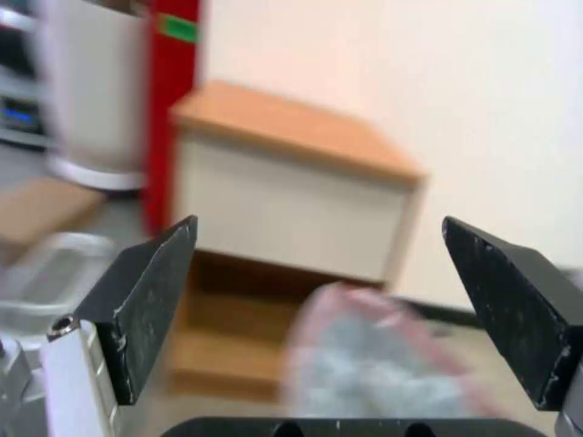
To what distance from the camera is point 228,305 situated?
727 mm

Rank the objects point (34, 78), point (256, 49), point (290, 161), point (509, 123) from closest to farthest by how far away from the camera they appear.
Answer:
1. point (290, 161)
2. point (256, 49)
3. point (509, 123)
4. point (34, 78)

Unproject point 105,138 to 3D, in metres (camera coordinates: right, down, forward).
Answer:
(-0.601, -0.193, 0.961)

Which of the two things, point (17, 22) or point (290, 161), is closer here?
point (290, 161)

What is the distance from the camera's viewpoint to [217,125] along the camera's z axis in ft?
1.345

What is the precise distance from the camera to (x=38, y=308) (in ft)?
2.194

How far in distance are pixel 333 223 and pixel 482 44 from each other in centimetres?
55.3

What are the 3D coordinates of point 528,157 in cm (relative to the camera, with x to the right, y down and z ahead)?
(66.3, -12.6, 82.9)

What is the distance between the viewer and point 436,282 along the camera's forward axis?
970 mm

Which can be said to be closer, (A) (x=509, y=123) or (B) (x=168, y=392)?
(B) (x=168, y=392)

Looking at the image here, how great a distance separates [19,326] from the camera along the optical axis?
63.1cm

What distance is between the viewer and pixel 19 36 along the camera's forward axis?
1033mm

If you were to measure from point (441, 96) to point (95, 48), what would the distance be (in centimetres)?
96.8

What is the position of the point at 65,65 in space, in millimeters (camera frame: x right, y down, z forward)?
(-675, -341, 885)

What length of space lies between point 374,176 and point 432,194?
1.568 ft

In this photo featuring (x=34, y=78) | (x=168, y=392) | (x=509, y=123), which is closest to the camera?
(x=168, y=392)

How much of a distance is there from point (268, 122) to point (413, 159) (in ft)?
1.636

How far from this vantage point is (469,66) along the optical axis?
28.76 inches

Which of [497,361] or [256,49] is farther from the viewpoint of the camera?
[497,361]

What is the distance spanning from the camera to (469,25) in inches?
27.41

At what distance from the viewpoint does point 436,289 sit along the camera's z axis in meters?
0.979

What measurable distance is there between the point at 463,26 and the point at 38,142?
1516 millimetres

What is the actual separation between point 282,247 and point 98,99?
30.72 inches
